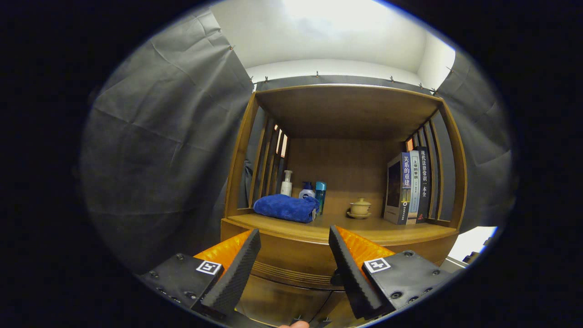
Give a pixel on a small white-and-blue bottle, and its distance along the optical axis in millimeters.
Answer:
[307, 191], 580 millimeters

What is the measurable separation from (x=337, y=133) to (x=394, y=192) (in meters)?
0.382

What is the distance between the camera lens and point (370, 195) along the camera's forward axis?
1.838 feet

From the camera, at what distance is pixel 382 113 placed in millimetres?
403

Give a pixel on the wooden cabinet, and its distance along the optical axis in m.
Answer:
(304, 256), 0.227 m

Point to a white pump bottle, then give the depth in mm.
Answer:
[287, 183], 624 mm

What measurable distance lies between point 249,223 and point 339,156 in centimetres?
51.3

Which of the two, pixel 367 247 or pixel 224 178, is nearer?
pixel 367 247

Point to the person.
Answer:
(296, 327)

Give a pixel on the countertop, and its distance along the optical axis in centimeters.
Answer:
[396, 230], 26.7 centimeters

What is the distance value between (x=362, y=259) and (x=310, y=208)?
33.2 centimetres

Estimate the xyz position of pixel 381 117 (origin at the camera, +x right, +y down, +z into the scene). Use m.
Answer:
(0.306, -0.199, 0.428)

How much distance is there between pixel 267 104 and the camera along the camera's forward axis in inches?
18.26

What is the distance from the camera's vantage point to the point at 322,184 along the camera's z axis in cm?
57.1

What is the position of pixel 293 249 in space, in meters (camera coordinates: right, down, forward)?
(-0.005, 0.181, 0.236)

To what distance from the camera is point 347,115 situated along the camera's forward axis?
473 mm

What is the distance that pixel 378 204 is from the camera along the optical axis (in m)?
0.534

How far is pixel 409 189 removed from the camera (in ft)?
1.071

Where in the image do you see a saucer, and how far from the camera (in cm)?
[359,216], 45.0 cm

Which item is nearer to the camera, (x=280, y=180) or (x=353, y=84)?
(x=353, y=84)

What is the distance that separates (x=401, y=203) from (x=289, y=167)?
0.526m

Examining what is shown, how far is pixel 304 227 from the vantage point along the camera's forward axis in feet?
1.069
